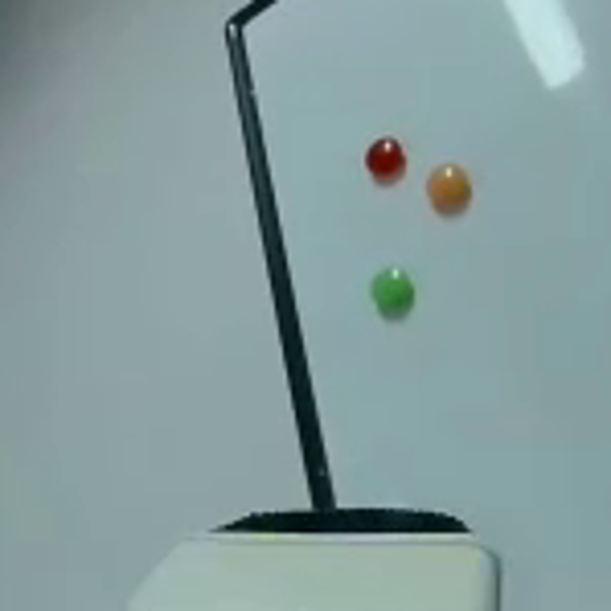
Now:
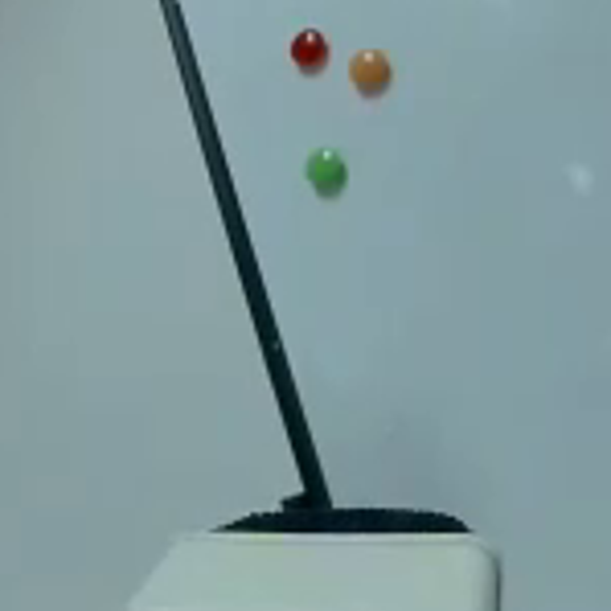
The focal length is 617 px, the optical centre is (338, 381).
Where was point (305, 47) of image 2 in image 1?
[381, 156]
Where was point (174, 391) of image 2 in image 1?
[216, 480]
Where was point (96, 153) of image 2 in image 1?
[164, 229]
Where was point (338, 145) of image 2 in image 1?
[407, 264]
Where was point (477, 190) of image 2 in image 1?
[556, 331]
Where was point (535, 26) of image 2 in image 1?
out of view
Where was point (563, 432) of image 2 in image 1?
out of view
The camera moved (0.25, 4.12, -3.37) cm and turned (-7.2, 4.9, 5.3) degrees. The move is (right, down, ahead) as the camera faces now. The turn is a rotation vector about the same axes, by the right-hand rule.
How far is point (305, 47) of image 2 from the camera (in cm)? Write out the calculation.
Same point in image 1: (381, 156)
Lens distortion: too large to triangulate
Depth ≈ 45.5 cm
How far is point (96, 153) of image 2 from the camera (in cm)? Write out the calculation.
Same point in image 1: (164, 229)
Lens distortion: too large to triangulate
Depth ≈ 109.1 cm
